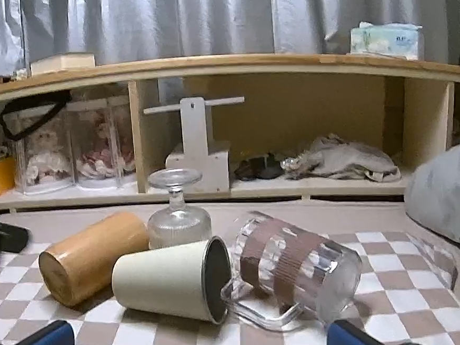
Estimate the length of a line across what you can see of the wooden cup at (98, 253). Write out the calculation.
Actual size ≈ 13.6 cm
Edge pixels: (46, 285), (145, 226)
Apparent size = √((145 − 46)² + (285 − 226)²) = 115 px
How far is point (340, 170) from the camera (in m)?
0.861
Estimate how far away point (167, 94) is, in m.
1.012
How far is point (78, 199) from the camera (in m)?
0.873
